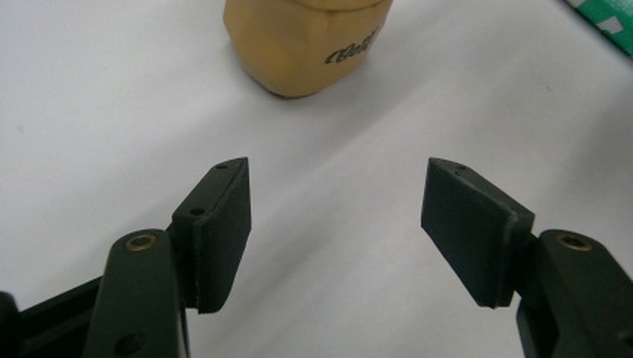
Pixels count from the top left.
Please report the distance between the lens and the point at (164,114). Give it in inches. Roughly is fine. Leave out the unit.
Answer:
6
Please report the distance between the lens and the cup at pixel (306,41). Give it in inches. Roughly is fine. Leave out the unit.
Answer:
5
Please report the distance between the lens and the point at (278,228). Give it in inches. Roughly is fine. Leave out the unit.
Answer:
6
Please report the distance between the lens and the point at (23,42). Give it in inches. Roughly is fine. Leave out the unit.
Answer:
6
